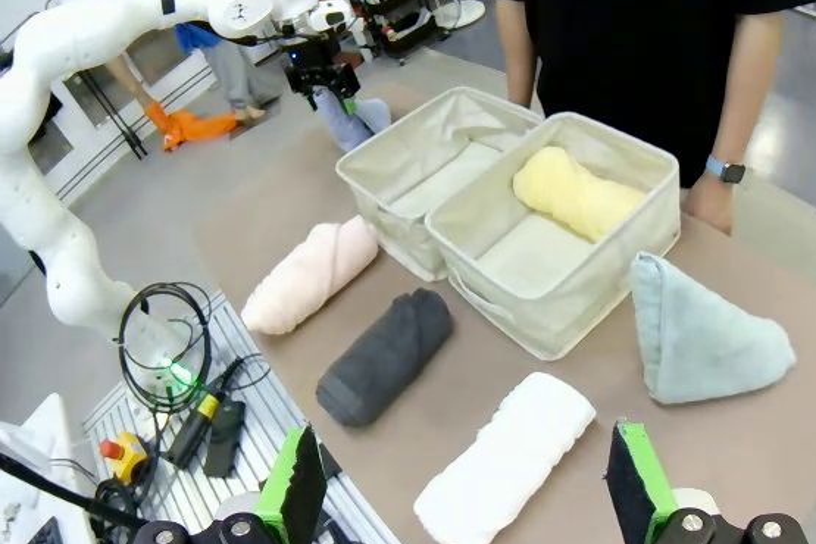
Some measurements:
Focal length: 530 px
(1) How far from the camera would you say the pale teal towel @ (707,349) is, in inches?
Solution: roughly 20.2 in
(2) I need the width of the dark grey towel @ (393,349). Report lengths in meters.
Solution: roughly 0.086 m
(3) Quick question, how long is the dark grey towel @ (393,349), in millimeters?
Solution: roughly 207 mm
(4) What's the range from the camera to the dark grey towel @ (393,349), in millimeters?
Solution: roughly 659 mm
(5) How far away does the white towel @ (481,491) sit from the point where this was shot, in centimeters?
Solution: roughly 51.5 cm
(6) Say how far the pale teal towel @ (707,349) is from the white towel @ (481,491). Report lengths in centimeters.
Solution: roughly 27.5 cm
